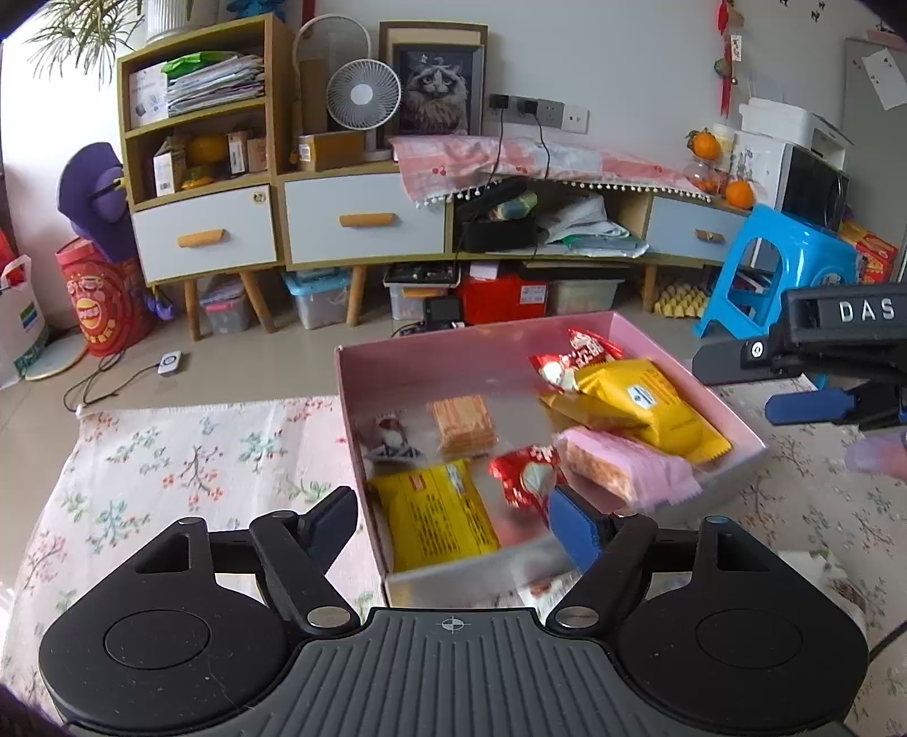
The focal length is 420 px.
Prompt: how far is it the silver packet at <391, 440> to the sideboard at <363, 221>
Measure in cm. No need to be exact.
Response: Approx. 74cm

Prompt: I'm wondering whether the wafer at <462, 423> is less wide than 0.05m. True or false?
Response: True

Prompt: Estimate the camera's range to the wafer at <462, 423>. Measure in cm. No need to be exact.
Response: Approx. 27cm

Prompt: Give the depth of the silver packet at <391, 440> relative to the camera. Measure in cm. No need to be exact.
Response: Approx. 26cm

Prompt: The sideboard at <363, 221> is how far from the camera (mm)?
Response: Approx. 863mm

